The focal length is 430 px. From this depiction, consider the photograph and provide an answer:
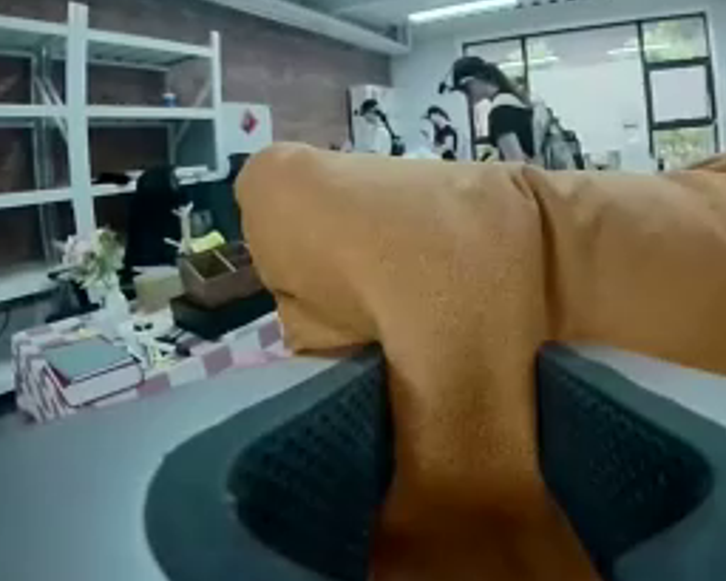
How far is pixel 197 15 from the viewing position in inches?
119.45

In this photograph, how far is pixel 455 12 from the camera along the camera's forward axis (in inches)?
156.30

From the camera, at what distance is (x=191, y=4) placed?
2.960 meters

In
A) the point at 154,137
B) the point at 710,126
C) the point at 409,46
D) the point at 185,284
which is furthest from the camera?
the point at 409,46

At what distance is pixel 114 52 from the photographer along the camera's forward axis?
229.6 cm

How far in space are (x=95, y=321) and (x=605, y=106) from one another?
16.790 feet

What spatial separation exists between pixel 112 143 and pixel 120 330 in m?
2.143

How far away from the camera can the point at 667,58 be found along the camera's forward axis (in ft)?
11.675

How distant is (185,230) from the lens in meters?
1.292

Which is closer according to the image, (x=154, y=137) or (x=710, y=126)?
(x=154, y=137)

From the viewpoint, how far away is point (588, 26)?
3867 millimetres

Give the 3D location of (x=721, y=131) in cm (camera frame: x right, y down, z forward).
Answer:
(402.1, -152.4, 357.1)

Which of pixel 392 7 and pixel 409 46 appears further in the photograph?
pixel 409 46

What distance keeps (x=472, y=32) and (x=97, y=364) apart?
5021mm

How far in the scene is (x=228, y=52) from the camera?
336.6cm

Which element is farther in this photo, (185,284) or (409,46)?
(409,46)

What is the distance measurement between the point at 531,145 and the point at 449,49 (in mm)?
3640

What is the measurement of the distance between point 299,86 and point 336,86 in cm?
64.7

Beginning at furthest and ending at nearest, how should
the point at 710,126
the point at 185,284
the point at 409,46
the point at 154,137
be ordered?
1. the point at 409,46
2. the point at 710,126
3. the point at 154,137
4. the point at 185,284

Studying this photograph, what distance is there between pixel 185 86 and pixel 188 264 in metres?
2.328

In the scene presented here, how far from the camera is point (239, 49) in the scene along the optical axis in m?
3.464

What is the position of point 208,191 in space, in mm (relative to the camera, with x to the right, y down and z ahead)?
(-917, -536, 2502)

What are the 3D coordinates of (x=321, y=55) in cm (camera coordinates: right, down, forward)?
(-55.5, -255.7, 435.9)
